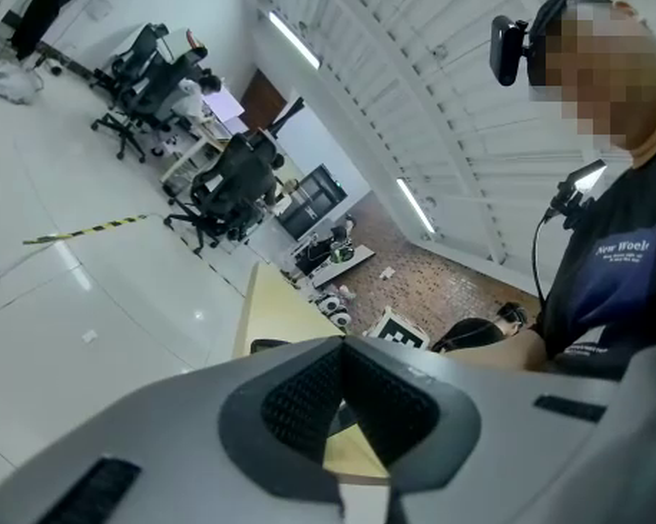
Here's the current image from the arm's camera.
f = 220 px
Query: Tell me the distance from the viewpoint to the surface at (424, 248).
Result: 4.06 m
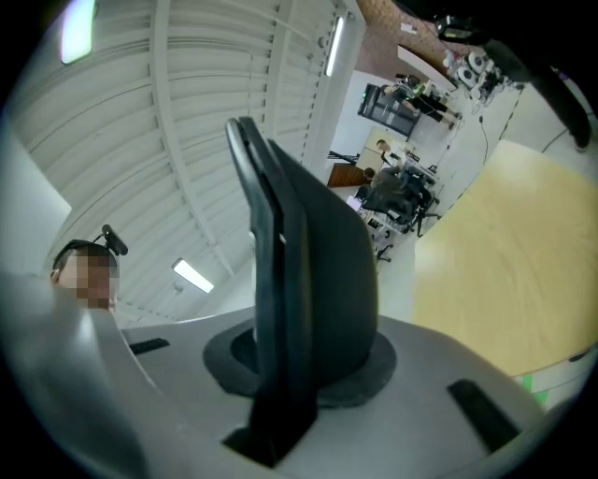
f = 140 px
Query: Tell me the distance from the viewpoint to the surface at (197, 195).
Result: 1.50 m
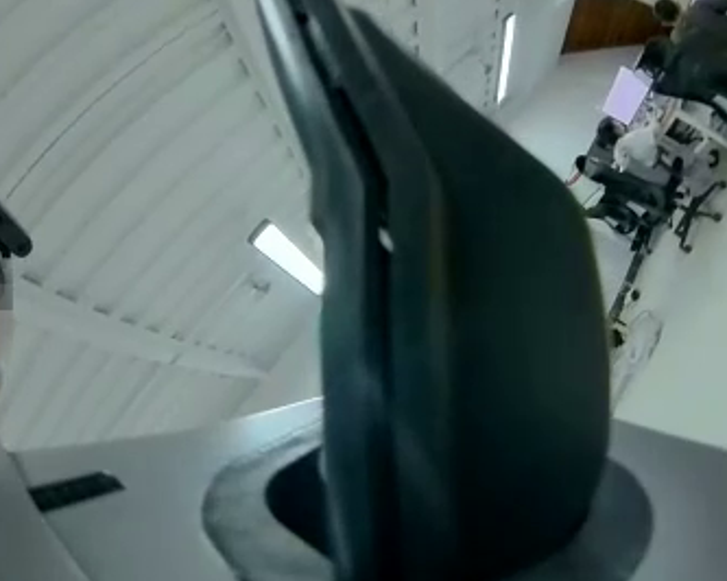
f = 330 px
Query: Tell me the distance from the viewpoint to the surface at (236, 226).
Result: 2.19 m
